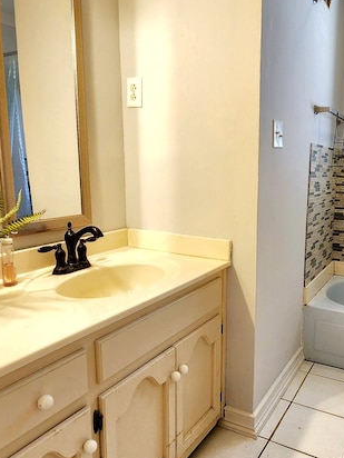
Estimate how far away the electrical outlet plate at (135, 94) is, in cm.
159.5
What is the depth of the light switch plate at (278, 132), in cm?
152.7
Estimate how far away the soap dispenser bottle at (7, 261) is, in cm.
116.1
